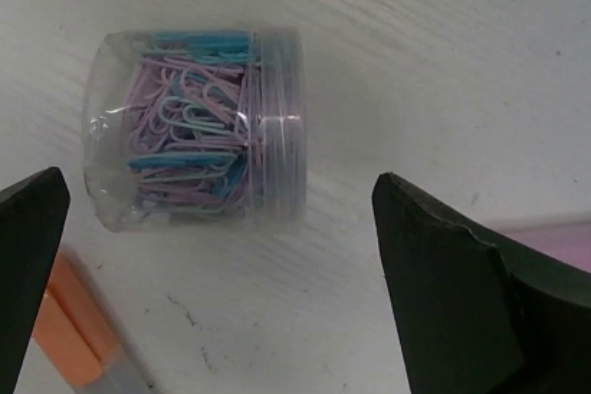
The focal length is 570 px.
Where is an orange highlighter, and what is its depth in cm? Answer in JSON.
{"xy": [74, 332], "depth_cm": 19.5}
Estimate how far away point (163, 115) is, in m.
0.145
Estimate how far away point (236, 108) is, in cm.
14.3
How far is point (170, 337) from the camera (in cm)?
21.4
